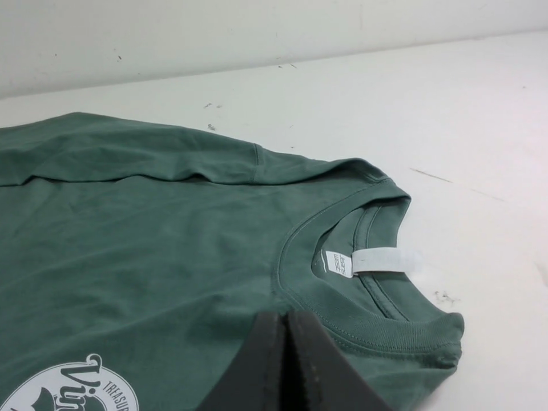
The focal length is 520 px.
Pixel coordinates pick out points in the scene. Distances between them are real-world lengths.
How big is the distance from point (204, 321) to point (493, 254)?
201mm

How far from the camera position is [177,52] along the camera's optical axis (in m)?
0.734

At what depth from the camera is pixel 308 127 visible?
21.86 inches

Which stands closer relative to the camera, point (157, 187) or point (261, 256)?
point (261, 256)

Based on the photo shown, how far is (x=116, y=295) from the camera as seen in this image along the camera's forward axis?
14.22 inches

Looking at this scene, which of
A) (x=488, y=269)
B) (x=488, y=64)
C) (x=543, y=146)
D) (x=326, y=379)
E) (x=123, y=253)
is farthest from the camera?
(x=488, y=64)

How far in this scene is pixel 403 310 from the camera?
0.317 metres

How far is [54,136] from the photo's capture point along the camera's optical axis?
533 millimetres

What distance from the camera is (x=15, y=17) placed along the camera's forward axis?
0.698 m

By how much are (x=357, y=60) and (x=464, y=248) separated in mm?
414

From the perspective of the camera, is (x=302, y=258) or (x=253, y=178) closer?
(x=302, y=258)

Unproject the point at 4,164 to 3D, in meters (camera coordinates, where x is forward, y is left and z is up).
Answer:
(0.514, 0.267, 0.040)

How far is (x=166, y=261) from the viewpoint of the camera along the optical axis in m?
0.388

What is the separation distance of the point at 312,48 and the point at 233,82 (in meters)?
0.131

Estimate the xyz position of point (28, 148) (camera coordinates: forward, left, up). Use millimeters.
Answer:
(519, 246, 57)

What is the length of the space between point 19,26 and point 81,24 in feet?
0.275

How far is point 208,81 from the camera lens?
708 millimetres
